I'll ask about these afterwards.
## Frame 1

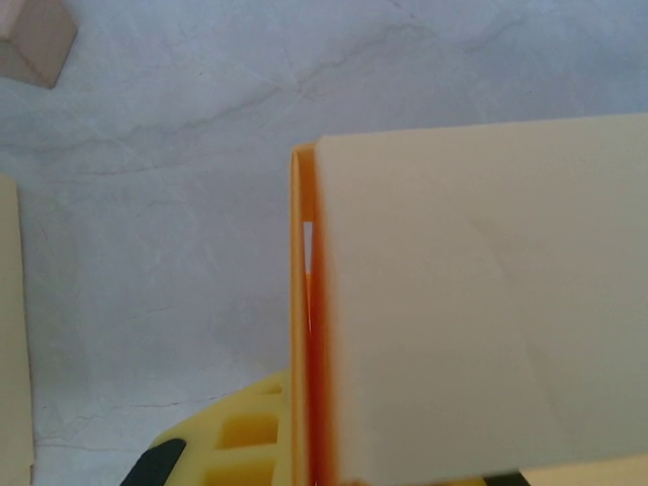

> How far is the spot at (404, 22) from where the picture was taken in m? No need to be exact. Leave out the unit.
0.19
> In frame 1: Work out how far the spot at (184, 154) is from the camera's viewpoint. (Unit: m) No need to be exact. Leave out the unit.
0.16
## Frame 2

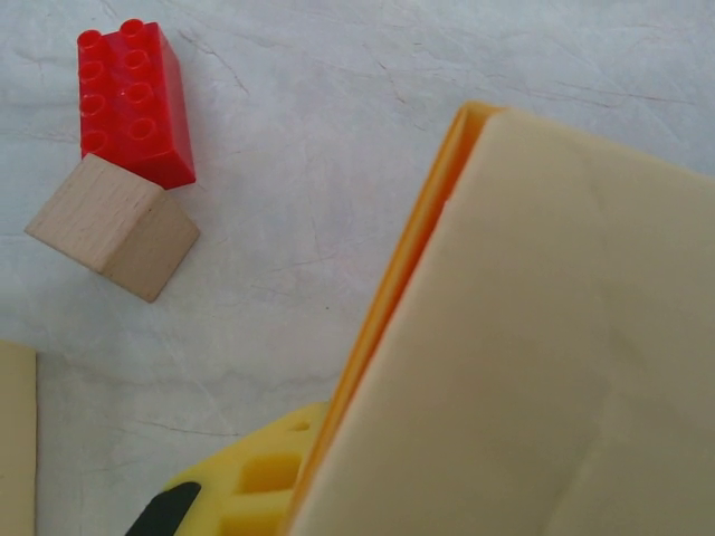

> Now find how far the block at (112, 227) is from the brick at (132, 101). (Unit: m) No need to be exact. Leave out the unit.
0.05
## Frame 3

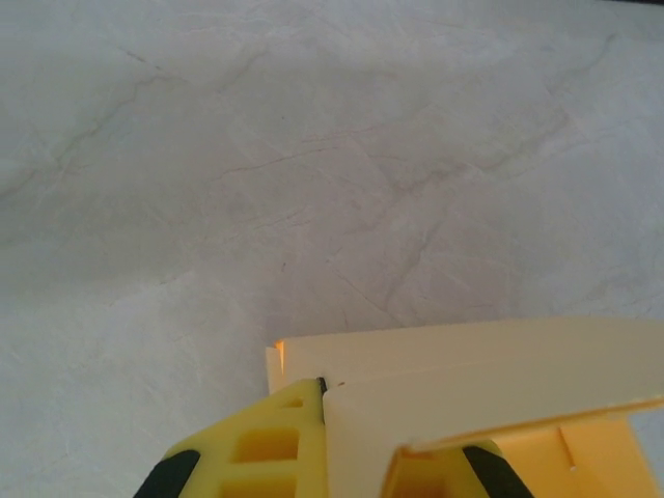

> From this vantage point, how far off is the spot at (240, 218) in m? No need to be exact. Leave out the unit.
0.21
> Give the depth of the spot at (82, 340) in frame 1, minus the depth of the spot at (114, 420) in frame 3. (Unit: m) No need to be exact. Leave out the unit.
-0.03
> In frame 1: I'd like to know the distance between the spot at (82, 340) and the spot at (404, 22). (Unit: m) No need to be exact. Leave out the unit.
0.20
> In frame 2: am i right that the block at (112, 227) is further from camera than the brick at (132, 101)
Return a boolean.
false
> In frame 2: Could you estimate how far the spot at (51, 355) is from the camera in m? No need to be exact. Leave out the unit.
0.14
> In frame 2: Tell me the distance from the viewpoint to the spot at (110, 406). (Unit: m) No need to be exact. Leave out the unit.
0.13
